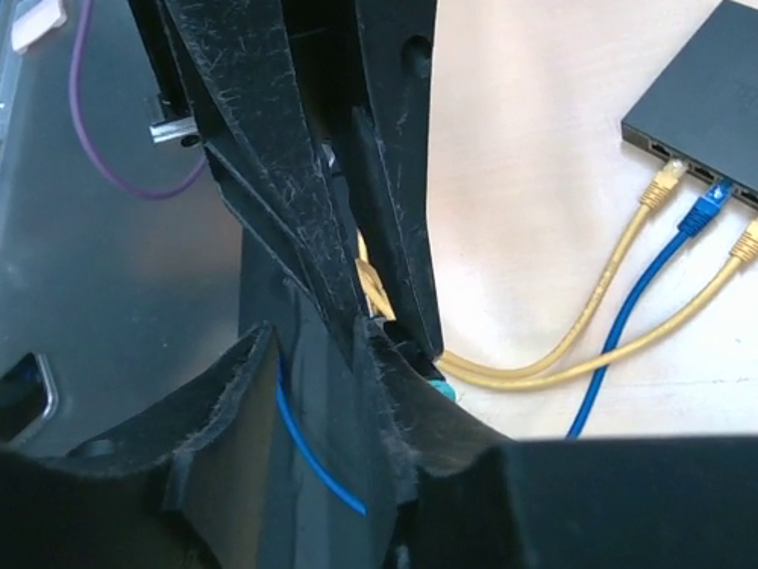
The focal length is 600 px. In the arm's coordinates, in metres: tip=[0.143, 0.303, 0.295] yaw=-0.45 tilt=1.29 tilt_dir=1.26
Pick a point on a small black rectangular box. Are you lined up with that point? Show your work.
Small black rectangular box: at (732, 106)
Going straight down, the gripper lands at: (329, 338)
Error right in the picture: about 0.151 m
Error up in the picture: about 0.173 m
Picture right, in the arm's axes = (cos(yaw), sin(yaw)) = (cos(-0.45), sin(-0.45)) = (0.900, -0.435)
Picture up, in the arm's axes = (-sin(yaw), cos(yaw)) = (0.435, 0.900)
Move = error right * picture right + error up * picture up = 0.151 * (0.900, -0.435) + 0.173 * (0.435, 0.900) = (0.211, 0.090) m
New position = tip + move = (0.143, 0.303) + (0.211, 0.090) = (0.354, 0.393) m
Distance to move = sqrt(0.211^2 + 0.090^2) = 0.229 m
Lined up (within 0.02 m)? 0.229 >= 0.02, so no
